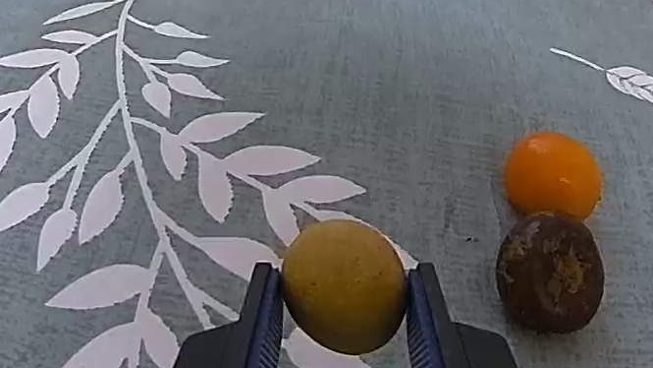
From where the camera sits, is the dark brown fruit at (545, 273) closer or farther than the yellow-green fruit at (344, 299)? farther
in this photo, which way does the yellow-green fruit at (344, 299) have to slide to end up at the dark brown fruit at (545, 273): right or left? right
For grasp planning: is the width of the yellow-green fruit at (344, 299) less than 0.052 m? yes
